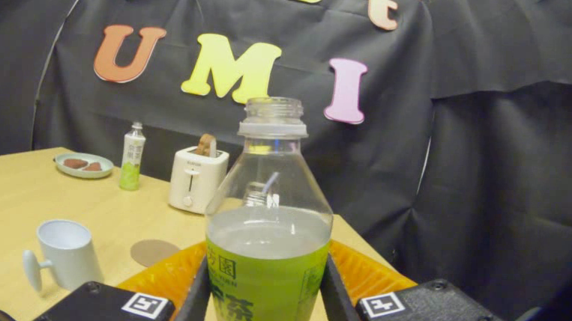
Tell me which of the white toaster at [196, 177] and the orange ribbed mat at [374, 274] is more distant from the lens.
the white toaster

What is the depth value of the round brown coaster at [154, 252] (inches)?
roughly 13.9 in

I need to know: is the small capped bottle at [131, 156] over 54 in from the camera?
no

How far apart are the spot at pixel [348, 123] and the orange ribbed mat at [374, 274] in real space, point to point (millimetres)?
roughly 886 mm

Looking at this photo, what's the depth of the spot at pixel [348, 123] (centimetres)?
roughly 92.6 cm

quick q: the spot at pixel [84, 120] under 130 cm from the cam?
yes

